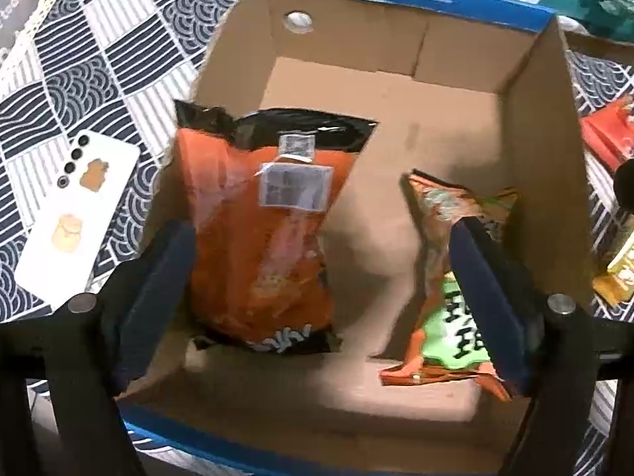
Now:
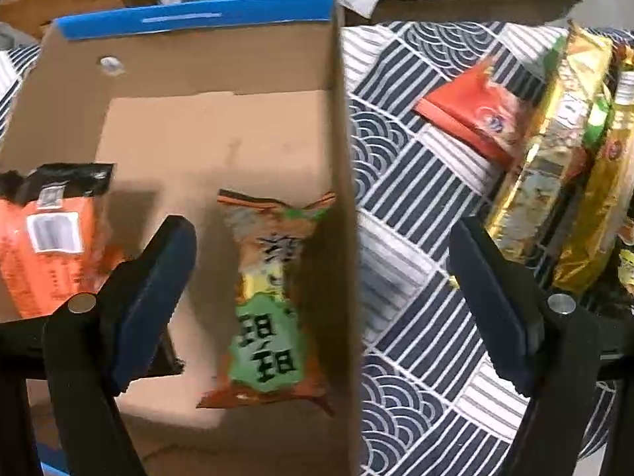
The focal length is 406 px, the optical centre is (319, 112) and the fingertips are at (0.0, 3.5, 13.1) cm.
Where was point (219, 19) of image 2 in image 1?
[447, 6]
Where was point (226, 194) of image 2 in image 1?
[418, 174]
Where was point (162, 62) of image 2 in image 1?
[360, 33]
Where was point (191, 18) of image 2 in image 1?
out of view
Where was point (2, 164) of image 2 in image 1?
[199, 98]
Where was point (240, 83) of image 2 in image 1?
[432, 71]
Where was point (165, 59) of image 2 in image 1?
[366, 31]
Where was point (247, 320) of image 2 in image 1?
[456, 296]
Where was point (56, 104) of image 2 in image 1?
[246, 47]
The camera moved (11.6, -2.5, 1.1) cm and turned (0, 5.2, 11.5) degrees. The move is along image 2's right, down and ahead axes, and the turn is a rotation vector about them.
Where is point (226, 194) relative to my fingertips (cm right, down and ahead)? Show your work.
Same point in image 1: (418, 174)
Lens distortion: small
With the camera's turn undone = (418, 174) rotated by (0, -5.2, -11.5) degrees = (390, 156)
Parallax in x = 390 − 226 = 164 px
Pixels from centre = 390 − 319 = 71 px
Depth = (focal length × move right − pixels from centre × move ahead) / parallax = (406 × 11.6 − 71 × 1.1) / 164 = (4709.6 − 78.1) / 164 = 4631.5 / 164 = 28.2 cm
Right of the camera ≈ -6.7 cm
Down from the camera ≈ 5.9 cm
Offset = (right, down, depth) − fingertips = (-6.7, 5.9, 28.2) − (0.0, 3.5, 13.1) = (-6.7, 2.4, 15.1) cm
Between the fingers? no
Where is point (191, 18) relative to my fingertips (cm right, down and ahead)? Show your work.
Same point in image 1: out of view, so can't triangulate
Depth by eye ≈ 26.3 cm
Right of the camera ≈ -8.8 cm
Down from the camera ≈ -6.4 cm
Offset = (right, down, depth) − fingertips = (-8.8, -6.4, 26.3) − (0.0, 3.5, 13.1) = (-8.8, -9.9, 13.2) cm
Between the fingers? no
